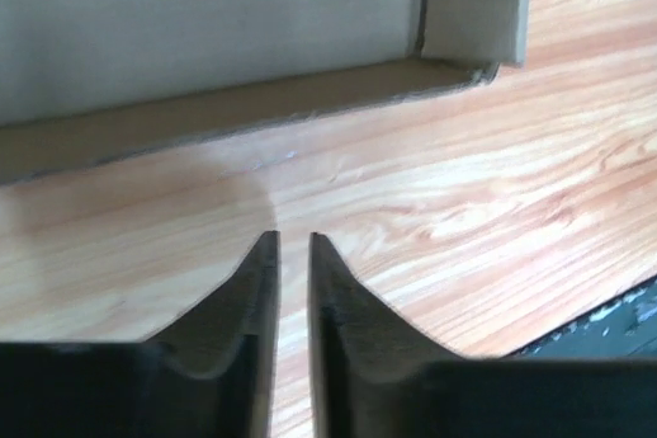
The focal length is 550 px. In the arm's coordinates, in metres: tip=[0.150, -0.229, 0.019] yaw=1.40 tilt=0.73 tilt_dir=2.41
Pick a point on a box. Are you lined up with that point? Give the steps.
Box: at (24, 22)
Spot straight below the gripper: (270, 224)
Error right in the image ~ -0.060 m
Error up in the image ~ 0.057 m
Image right, in the arm's axes = (cos(yaw), sin(yaw)) = (cos(1.40), sin(1.40)) = (0.170, 0.985)
Image up, in the arm's axes = (-sin(yaw), cos(yaw)) = (-0.985, 0.170)
Move = error right * image right + error up * image up = -0.060 * (0.170, 0.985) + 0.057 * (-0.985, 0.170) = (-0.066, -0.049) m
Goal = tip + move = (0.150, -0.229) + (-0.066, -0.049) = (0.084, -0.278) m
Length of the move = sqrt((-0.066)**2 + (-0.049)**2) = 0.082 m
Lined up (within 0.02 m)? 0.082 >= 0.02, so no
